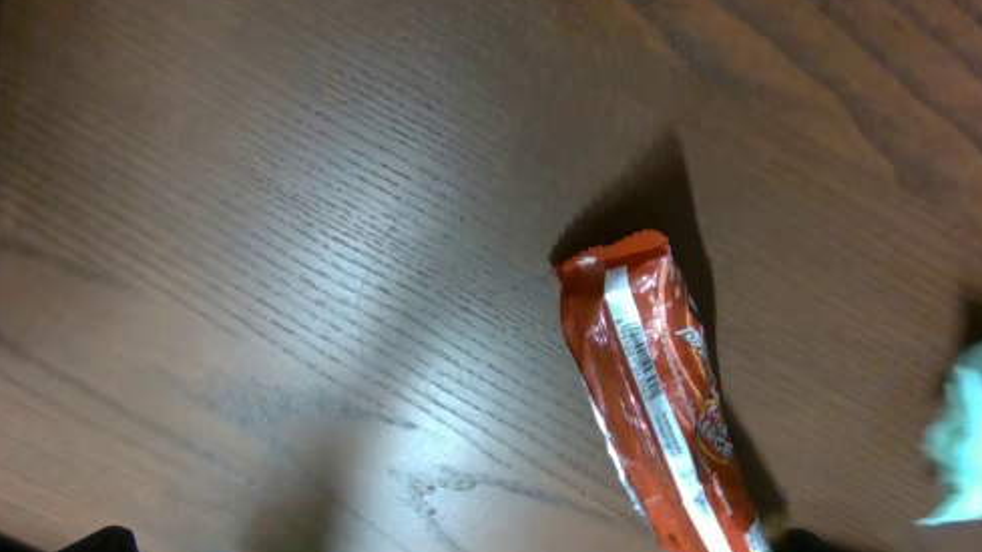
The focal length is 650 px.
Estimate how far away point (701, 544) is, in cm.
27.5
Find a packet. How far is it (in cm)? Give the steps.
Position in the image: (629, 314)
Endpoints: (605, 437), (718, 394)
Apparent size = √((718 − 605)² + (437 − 394)²) = 121 px
True size ≈ 4.6 cm
Depth = focal length × true size ÷ apparent size = 650 × 4.6 ÷ 121 = 24.7 cm
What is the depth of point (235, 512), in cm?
34.6
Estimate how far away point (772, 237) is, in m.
0.241
